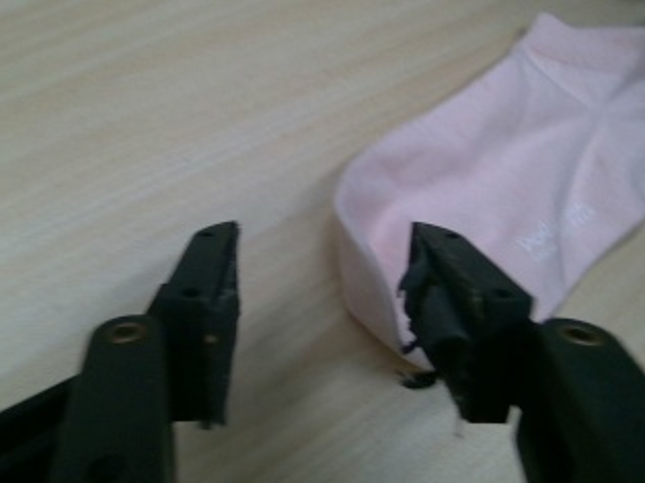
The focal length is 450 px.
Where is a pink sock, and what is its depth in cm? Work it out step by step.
Position in the image: (537, 165)
Edges: (449, 101), (583, 274)
Apparent span = √((583 - 449)² + (274 - 101)²) = 219 px
Real span ≈ 7.5 cm
Distance from the camera = focal length × real span / apparent span = 450 × 7.5 / 219 = 15.4 cm
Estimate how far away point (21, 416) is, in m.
0.061
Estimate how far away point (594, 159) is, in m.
0.173
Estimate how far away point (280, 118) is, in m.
0.157
